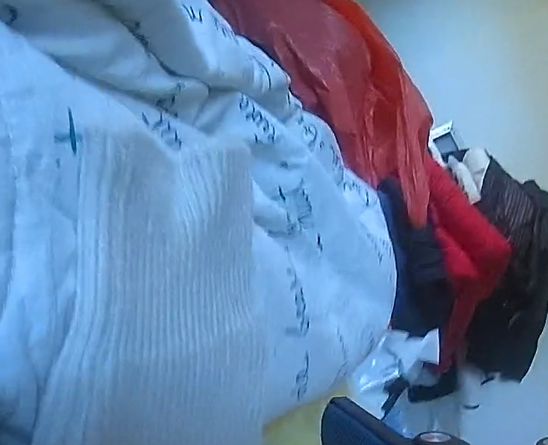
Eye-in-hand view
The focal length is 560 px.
Looking at the point at (249, 221) and the point at (541, 356), the one further back is the point at (541, 356).
Seen from the camera, the point at (305, 313) lies at a depth of 26.7 centimeters.
The scene depth at the point at (473, 391) is 170.2 centimeters.
